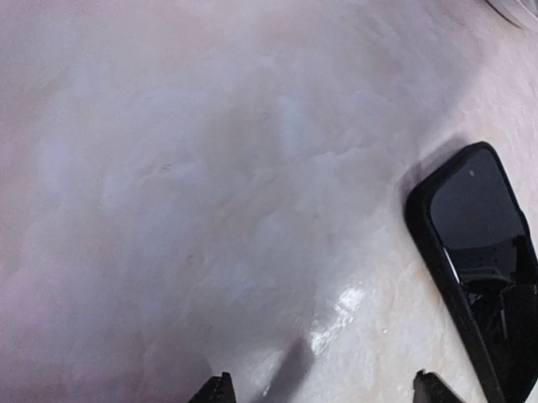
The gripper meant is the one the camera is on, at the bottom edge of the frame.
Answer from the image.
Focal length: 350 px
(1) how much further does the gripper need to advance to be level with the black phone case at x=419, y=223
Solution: The black phone case at x=419, y=223: 0.06 m.
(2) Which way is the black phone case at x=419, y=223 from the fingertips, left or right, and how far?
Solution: For the black phone case at x=419, y=223: 0.04 m to the right.
